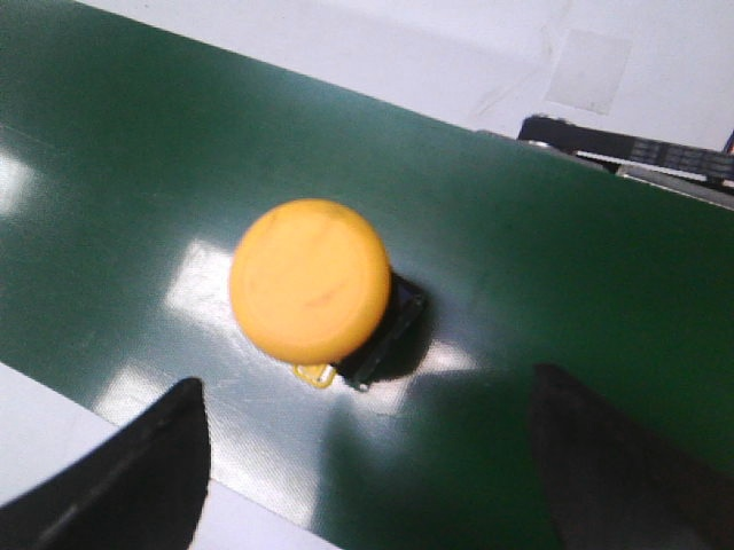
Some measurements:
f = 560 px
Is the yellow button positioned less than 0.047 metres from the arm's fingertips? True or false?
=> True.
